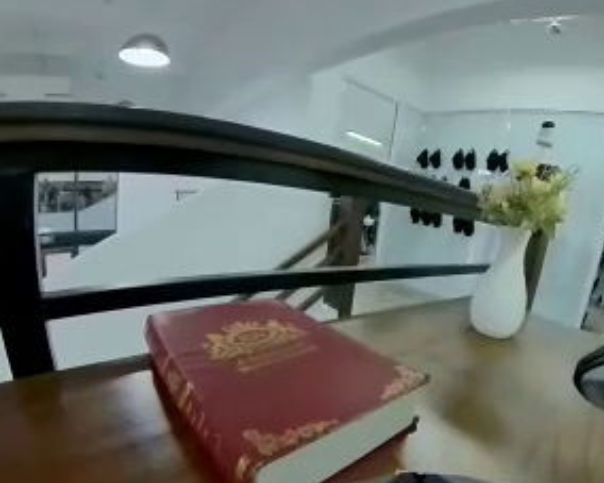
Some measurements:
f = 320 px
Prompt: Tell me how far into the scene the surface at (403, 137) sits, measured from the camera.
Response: 4.041 metres

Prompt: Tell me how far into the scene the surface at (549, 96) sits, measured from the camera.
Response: 2.616 metres

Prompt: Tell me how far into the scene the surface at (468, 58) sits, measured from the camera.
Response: 3.387 metres

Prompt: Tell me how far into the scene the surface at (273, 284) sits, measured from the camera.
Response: 0.565 metres

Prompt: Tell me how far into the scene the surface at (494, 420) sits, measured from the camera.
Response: 0.245 metres

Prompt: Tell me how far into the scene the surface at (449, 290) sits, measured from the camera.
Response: 3.137 metres

